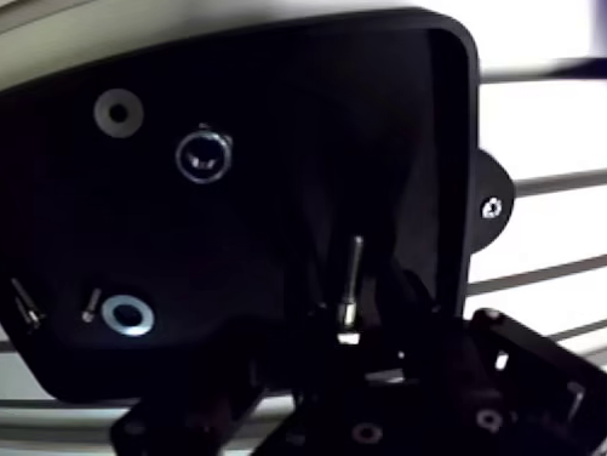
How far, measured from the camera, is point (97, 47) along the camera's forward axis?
0.136 meters

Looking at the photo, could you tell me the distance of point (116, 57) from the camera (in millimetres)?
132

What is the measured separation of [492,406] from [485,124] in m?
0.111

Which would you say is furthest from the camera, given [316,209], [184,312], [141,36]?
[184,312]

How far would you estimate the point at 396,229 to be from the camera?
17.3cm

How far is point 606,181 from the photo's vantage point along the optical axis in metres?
0.182

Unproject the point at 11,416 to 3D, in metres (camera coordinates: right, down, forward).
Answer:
(-0.186, 0.122, 0.238)

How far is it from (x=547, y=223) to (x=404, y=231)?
73mm

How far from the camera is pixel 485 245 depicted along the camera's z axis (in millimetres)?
179

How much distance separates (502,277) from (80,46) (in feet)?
0.657

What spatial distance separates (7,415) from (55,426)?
0.035m

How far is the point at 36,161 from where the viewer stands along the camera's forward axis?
0.148 m

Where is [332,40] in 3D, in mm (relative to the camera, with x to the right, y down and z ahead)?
(10, -58, 136)

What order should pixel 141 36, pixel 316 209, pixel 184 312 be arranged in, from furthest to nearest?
1. pixel 184 312
2. pixel 316 209
3. pixel 141 36

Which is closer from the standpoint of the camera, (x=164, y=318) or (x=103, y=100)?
(x=103, y=100)

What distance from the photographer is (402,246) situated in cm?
17.7

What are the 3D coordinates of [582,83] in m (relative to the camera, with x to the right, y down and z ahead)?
(0.112, -0.057, 0.154)

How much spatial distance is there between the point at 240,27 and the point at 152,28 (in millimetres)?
29

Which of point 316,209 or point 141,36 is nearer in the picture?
point 141,36

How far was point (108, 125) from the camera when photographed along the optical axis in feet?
0.473

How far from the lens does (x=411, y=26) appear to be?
0.129 metres

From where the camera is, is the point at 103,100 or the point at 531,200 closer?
the point at 103,100
